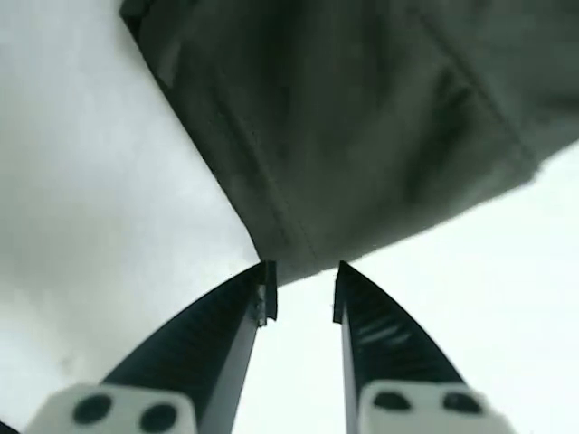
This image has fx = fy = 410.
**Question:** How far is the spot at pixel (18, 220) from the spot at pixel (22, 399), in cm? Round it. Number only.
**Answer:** 9

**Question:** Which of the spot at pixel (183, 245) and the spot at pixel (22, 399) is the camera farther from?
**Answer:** spot at pixel (22, 399)

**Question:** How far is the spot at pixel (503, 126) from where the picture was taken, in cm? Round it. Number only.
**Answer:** 14

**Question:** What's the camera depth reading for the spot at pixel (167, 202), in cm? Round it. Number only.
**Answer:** 16

